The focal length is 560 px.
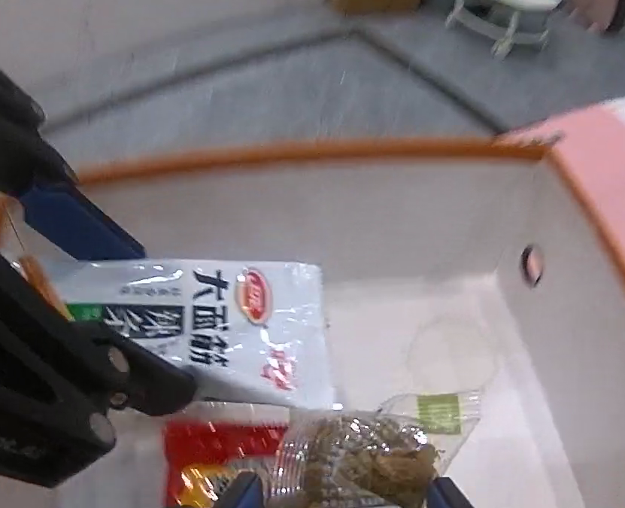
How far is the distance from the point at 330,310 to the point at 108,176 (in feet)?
0.526

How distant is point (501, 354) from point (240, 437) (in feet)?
0.562

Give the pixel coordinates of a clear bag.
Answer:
(356,488)

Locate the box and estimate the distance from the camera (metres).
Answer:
[620, 300], 0.244 metres

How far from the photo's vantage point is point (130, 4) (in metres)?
1.326

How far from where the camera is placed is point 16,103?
6.12 inches

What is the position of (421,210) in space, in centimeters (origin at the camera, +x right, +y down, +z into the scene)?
(6.2, -2.6, 32.5)

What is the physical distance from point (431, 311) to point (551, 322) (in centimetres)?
8.0

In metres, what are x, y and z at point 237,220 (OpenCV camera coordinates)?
(-0.040, -0.018, 0.306)

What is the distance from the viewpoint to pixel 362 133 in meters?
1.175

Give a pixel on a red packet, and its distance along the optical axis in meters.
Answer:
(213, 451), 0.264 meters

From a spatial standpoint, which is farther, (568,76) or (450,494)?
(568,76)

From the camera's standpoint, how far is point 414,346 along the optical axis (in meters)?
0.339

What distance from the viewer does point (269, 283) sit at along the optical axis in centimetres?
21.4

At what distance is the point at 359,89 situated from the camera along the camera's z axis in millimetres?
1302

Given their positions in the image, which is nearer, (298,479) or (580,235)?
(298,479)

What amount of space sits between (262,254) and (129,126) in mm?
977

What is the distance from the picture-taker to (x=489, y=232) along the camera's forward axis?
1.143ft

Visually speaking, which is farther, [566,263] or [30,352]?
[566,263]

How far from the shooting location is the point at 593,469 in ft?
0.858
